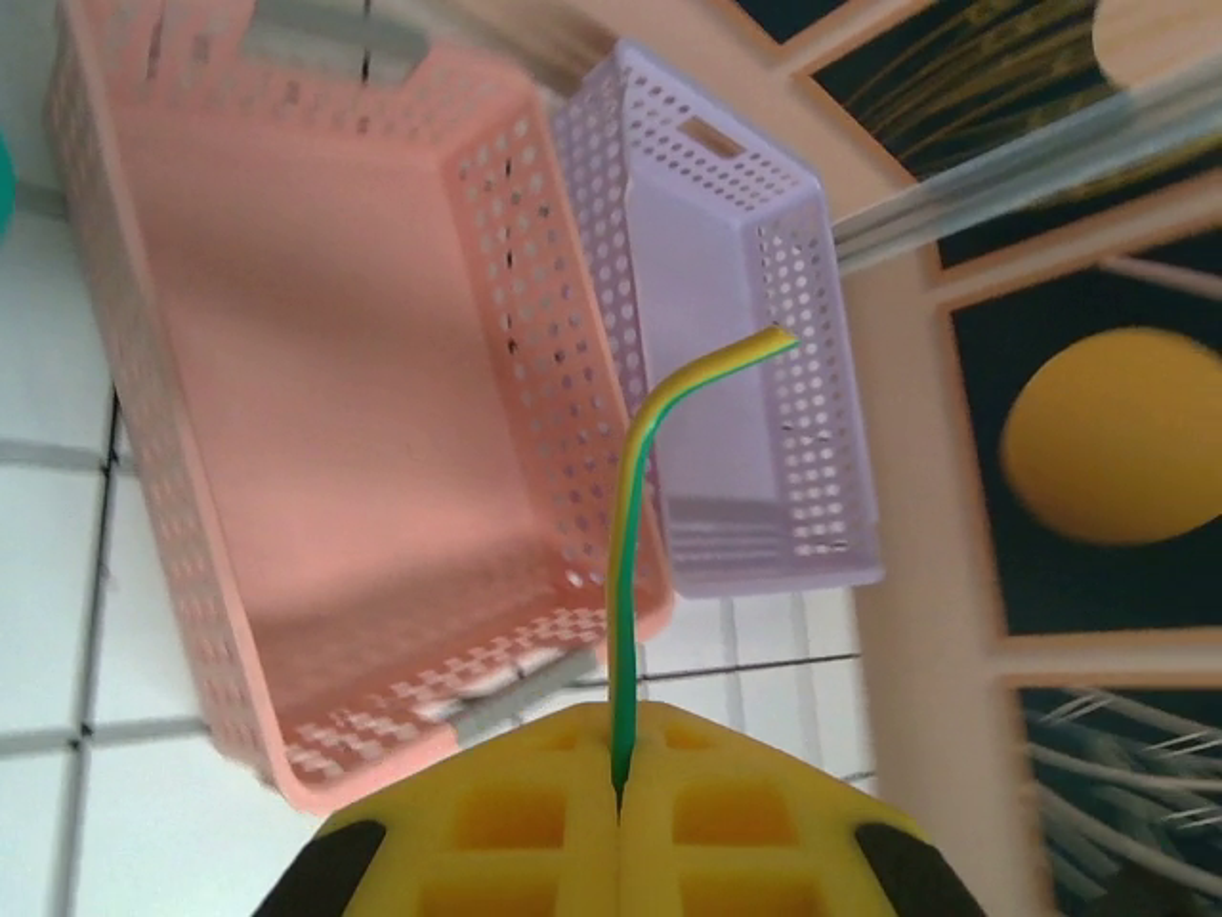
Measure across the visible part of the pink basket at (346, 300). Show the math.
Actual size: about 21.2 cm
Opposite edges: (130, 424), (593, 301)
Size in the image = sqrt((593 - 130)^2 + (424 - 301)^2) = 479 px
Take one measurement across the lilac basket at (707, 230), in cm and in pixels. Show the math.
Actual size: about 34.8 cm
Opposite edges: (661, 63), (802, 589)
Size in the image = sqrt((802 - 661)^2 + (589 - 63)^2) = 545 px
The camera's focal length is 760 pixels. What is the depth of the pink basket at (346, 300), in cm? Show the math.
Depth = focal length * actual size / size in the image = 760 * 21.2 / 479 = 33.6 cm
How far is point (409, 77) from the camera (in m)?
0.351
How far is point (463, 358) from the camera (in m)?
0.419
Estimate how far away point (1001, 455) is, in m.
0.679
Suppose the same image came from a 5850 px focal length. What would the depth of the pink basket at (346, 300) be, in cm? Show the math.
Depth = focal length * actual size / size in the image = 5850 * 21.2 / 479 = 258.9 cm
